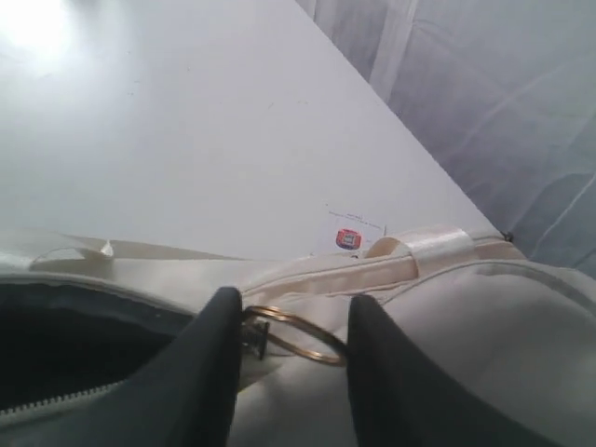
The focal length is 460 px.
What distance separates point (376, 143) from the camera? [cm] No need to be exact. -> around 58 cm
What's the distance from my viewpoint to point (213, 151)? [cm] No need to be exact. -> around 54 cm
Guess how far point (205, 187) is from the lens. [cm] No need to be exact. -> around 50 cm
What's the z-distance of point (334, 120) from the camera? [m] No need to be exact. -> around 0.60 m
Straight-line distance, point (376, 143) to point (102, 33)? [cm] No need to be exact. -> around 41 cm
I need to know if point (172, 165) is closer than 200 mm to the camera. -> no
